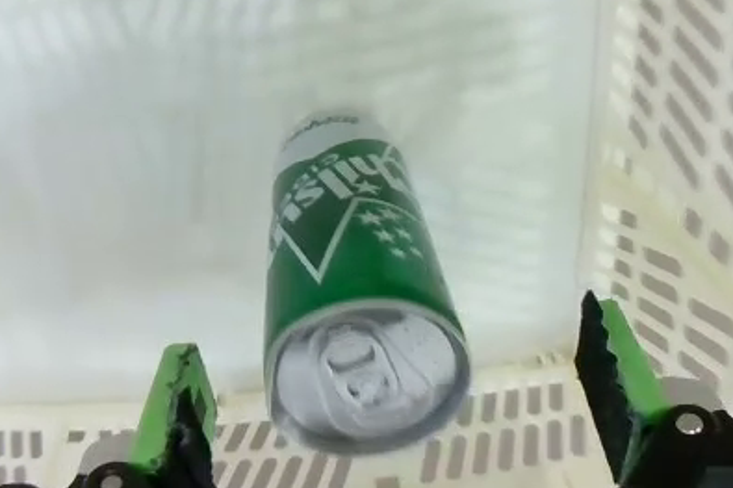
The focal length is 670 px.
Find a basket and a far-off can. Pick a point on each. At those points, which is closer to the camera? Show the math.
Basket: at (655, 67), depth ≈ 22.5 cm
Far-off can: at (368, 357), depth ≈ 15.3 cm
Compare the depths: 15.3 < 22.5
Answer: far-off can
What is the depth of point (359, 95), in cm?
26.4
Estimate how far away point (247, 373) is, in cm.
31.4
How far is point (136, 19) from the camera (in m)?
0.24
